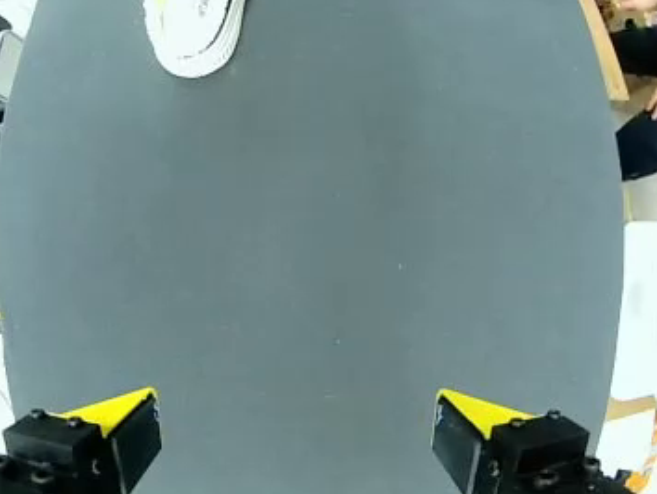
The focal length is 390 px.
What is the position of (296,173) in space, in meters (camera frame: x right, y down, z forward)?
(-0.027, -0.063, 0.332)

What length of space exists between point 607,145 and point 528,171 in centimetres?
13.6

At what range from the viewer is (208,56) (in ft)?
1.019

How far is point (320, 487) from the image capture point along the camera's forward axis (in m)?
0.333

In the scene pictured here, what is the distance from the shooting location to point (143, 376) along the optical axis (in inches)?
12.56

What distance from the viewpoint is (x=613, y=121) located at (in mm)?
363

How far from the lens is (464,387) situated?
1.131ft

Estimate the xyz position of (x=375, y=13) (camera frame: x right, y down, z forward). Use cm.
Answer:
(5.2, -23.2, 34.0)

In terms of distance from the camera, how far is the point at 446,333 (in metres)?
0.343

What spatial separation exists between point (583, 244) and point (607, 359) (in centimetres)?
14.4

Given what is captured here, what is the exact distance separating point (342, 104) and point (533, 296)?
261mm

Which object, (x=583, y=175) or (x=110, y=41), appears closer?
(x=110, y=41)

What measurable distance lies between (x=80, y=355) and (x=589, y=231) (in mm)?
540

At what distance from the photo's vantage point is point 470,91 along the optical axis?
0.347m

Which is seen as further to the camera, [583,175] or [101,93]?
[583,175]

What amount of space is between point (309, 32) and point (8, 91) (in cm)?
108.2

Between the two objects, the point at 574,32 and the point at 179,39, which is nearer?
the point at 179,39

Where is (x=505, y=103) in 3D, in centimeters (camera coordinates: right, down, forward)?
(18.3, -14.4, 35.0)

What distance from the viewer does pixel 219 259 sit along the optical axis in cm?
32.6

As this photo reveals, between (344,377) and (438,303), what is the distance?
0.353ft

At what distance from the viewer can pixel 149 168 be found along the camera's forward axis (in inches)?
12.62
